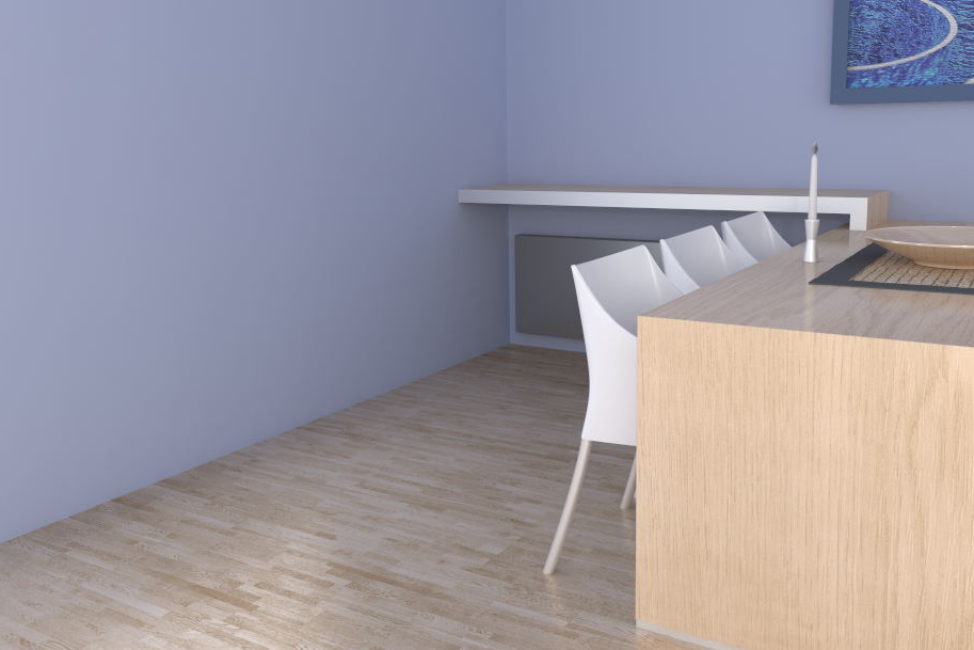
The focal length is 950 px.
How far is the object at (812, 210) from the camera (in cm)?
274.3
